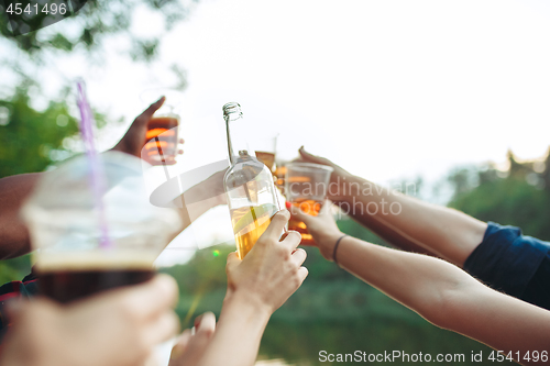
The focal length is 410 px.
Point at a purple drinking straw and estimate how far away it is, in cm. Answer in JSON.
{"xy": [95, 162], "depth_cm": 32.3}
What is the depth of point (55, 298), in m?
0.299
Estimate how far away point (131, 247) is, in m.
0.312
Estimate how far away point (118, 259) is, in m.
0.308
